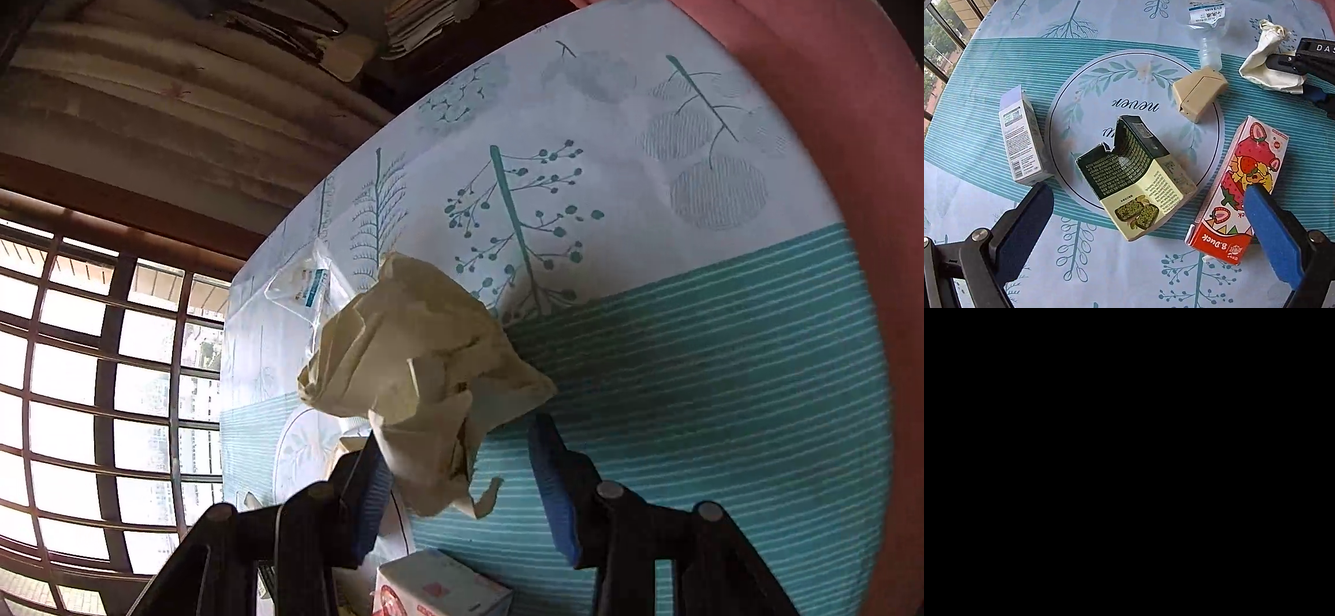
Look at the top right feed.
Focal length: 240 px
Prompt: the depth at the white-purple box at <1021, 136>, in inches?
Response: About 8.7 inches.

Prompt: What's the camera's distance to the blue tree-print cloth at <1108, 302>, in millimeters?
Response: It's about 188 millimeters away.

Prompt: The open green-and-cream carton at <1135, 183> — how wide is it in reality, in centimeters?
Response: Probably around 7.4 centimeters.

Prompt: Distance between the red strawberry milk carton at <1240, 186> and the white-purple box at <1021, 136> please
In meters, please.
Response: ~0.217 meters

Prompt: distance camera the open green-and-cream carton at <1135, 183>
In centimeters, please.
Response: About 21.8 centimeters from the camera.

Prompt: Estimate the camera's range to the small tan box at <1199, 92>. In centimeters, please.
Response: Around 24.6 centimeters.

